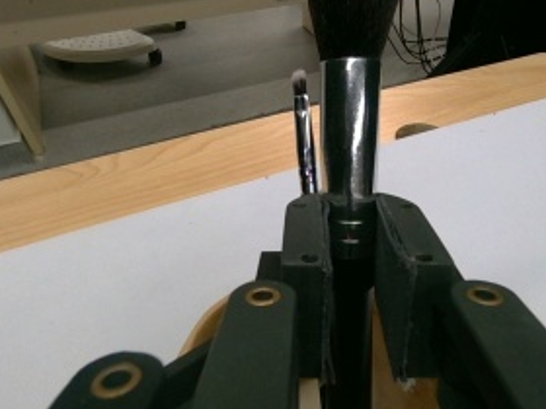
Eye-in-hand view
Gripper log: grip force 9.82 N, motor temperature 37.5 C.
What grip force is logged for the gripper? 9.82 N
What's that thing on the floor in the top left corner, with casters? a white chair base
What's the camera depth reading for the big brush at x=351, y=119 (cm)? 8.6 cm
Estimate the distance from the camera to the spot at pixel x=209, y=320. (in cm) 10.8 cm
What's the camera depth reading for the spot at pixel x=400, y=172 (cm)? 28.6 cm
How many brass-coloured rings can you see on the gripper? three
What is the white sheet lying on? a light wood table
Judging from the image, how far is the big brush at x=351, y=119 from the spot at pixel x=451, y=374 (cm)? 5.1 cm
